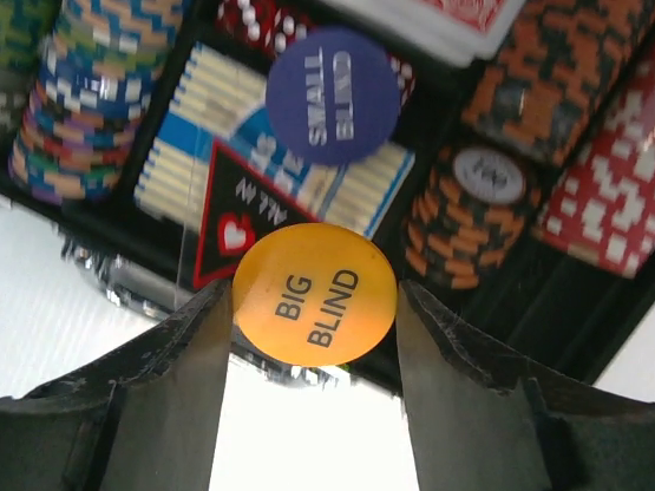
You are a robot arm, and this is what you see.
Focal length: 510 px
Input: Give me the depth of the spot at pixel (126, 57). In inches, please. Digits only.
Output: 6.7
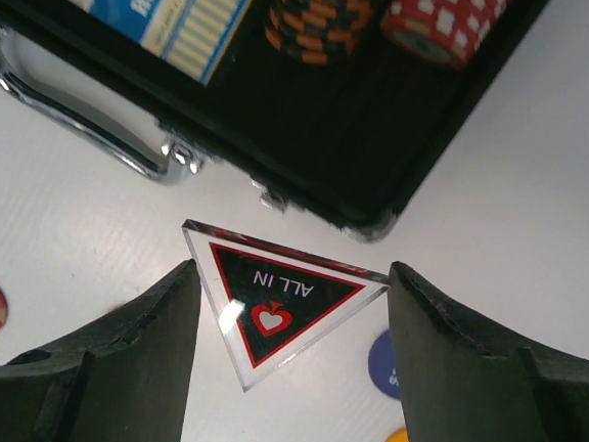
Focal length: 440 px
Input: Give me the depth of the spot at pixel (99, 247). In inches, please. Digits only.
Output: 9.7
